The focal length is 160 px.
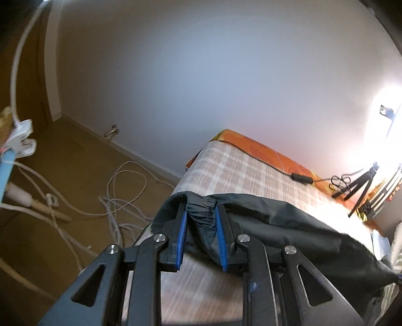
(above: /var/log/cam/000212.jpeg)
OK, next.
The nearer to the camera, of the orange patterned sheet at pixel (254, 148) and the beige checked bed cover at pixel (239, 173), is the beige checked bed cover.
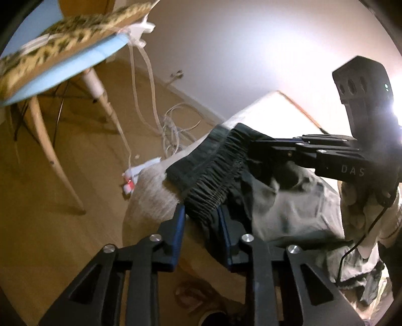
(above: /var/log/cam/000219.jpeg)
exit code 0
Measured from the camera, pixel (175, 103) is 805 millimeters away.
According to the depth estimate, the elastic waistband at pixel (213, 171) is 156 millimeters from the camera.
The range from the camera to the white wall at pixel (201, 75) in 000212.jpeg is 374 millimeters.
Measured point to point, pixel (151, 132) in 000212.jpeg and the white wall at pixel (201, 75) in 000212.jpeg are 317 millimeters apart.
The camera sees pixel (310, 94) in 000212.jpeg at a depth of 287 millimeters.
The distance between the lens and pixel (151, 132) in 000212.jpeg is 587 millimeters.
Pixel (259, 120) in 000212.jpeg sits 401 millimeters from the camera.
